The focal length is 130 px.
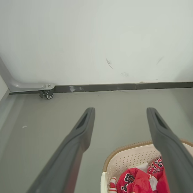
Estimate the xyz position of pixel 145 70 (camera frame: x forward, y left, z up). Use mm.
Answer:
(698, -269, 146)

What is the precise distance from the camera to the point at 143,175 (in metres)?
0.346

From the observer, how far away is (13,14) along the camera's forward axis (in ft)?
1.806

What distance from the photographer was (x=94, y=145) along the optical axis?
1.778 feet

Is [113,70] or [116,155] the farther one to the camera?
[113,70]

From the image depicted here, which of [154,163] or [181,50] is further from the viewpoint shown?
[181,50]

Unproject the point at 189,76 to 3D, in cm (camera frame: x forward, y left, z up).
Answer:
(72.0, -57.6, 12.7)

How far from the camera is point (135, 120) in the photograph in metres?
0.619

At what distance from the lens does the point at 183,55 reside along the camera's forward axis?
62.4cm

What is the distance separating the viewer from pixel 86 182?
0.445 metres

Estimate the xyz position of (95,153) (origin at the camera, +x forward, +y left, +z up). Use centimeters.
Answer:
(51.7, 0.6, -22.6)

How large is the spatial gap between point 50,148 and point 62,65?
0.386 metres

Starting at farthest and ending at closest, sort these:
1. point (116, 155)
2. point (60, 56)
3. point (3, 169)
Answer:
point (60, 56) > point (3, 169) > point (116, 155)

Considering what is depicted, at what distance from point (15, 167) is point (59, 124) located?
0.713ft

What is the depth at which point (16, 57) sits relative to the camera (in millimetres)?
665

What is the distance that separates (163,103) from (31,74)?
2.340ft

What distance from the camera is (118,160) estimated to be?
382 mm

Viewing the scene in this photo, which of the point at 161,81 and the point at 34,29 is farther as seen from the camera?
the point at 161,81

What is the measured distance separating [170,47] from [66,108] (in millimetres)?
612

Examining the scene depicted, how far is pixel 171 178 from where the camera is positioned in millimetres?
56

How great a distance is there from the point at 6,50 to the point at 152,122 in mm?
738

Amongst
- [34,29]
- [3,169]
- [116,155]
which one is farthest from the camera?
[34,29]
